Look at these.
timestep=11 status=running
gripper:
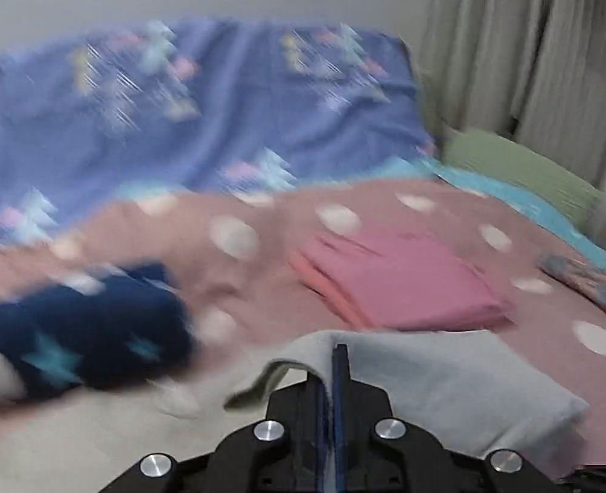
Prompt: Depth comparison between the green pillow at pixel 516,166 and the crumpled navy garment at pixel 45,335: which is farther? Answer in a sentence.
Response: The farther one is the green pillow.

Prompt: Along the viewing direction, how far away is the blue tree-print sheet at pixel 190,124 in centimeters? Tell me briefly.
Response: Around 87.9 cm.

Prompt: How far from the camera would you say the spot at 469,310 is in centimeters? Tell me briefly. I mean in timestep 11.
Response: Close to 38.7 cm.

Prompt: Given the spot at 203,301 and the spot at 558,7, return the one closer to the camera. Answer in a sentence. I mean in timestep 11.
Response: The spot at 203,301 is closer to the camera.

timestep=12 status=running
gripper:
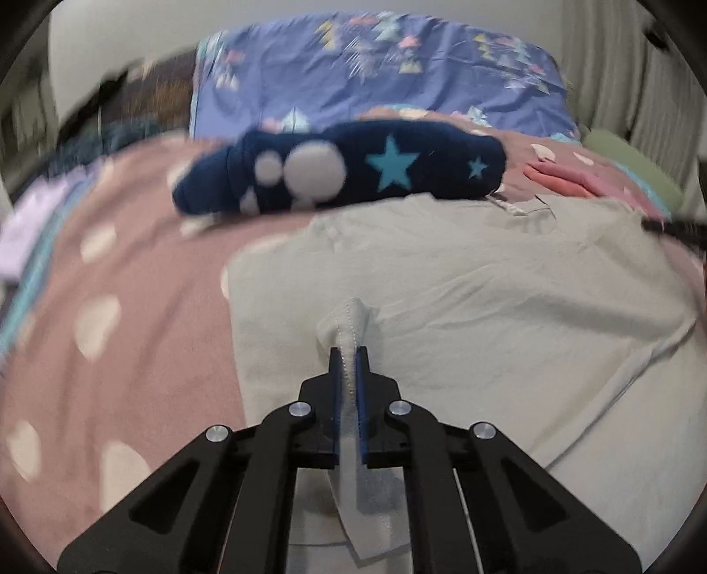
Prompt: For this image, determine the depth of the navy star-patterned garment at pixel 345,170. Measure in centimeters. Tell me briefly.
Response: 25.1 cm, roughly.

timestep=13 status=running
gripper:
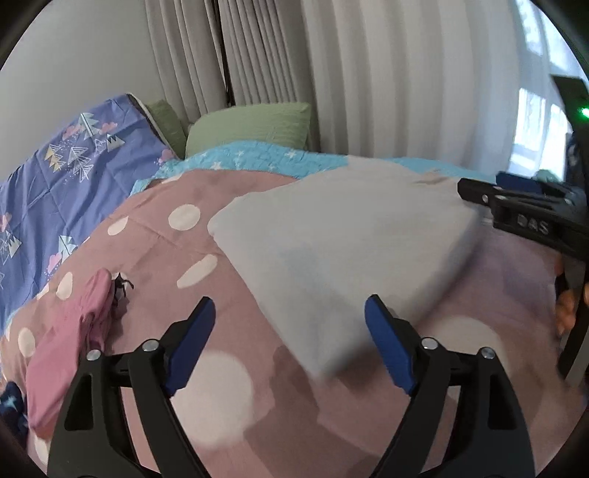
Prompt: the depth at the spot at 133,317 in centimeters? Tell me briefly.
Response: Estimated at 21.4 cm.

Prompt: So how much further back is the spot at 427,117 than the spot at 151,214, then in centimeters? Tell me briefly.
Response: About 18.2 cm.

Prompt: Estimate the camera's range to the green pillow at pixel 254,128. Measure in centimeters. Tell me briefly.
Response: 60.7 cm from the camera.

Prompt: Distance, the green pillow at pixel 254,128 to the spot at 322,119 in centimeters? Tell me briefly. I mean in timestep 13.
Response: roughly 28.7 cm

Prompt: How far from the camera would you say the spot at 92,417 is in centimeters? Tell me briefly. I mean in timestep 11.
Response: 26.0 cm from the camera.

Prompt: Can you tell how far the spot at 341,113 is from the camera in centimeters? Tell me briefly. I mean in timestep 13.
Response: Looks like 71.5 cm.

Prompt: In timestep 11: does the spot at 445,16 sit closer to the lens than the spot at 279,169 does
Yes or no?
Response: no

